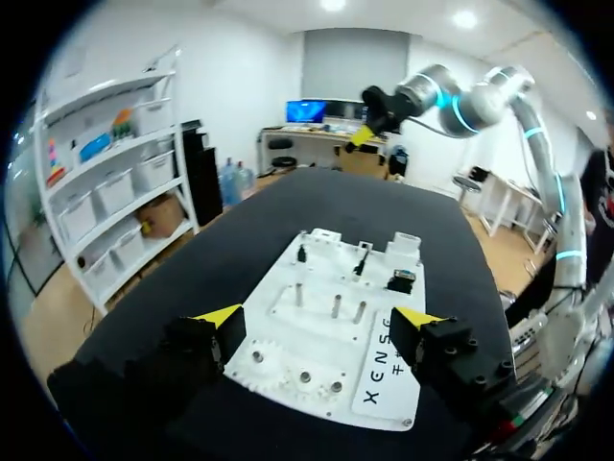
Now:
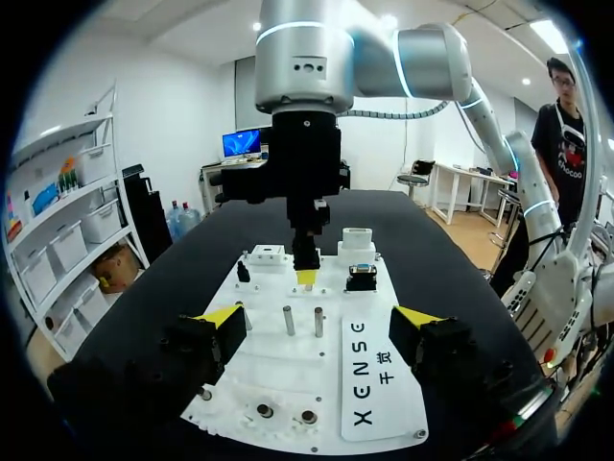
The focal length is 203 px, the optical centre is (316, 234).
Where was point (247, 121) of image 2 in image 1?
[314, 91]
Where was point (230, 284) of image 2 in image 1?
[287, 261]
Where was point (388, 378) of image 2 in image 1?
[398, 370]
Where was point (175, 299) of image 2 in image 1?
[232, 264]
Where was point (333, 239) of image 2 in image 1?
[384, 235]
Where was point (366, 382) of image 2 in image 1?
[382, 369]
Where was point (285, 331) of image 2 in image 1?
[330, 314]
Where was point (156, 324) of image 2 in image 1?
[212, 285]
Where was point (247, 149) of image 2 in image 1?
[310, 118]
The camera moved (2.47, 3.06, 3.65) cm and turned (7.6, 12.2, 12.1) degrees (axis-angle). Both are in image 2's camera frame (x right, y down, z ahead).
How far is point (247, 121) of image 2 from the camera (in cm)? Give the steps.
Match in image 1: (314, 91)
Lens distortion: too large to triangulate
Estimated depth ≈ 281.9 cm
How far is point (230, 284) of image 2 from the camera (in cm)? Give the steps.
Match in image 1: (287, 261)
Lens distortion: too large to triangulate
Estimated depth ≈ 28.0 cm
